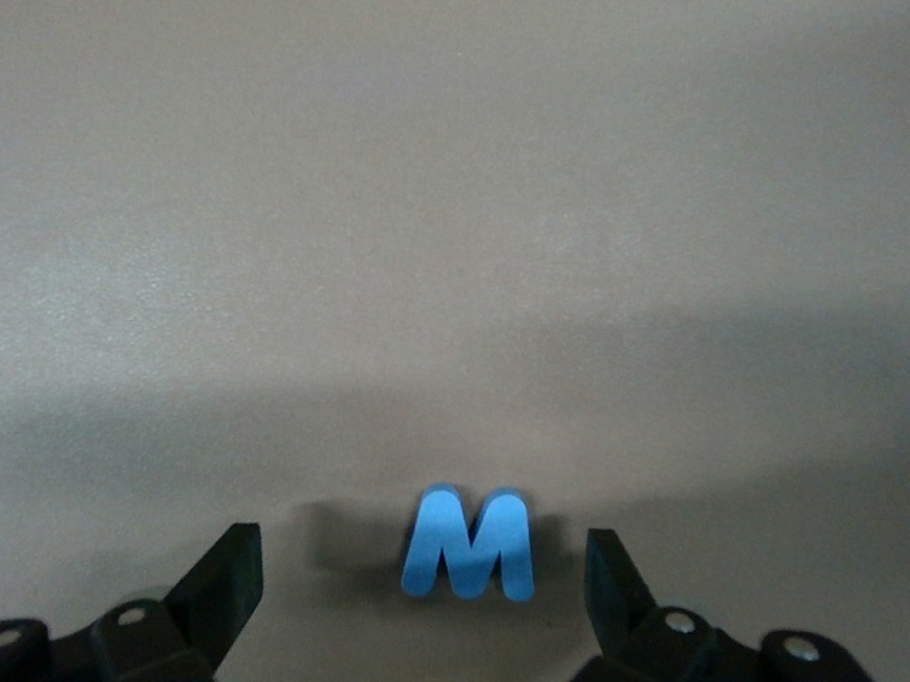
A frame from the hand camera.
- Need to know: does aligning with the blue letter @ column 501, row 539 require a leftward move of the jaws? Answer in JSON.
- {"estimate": false}
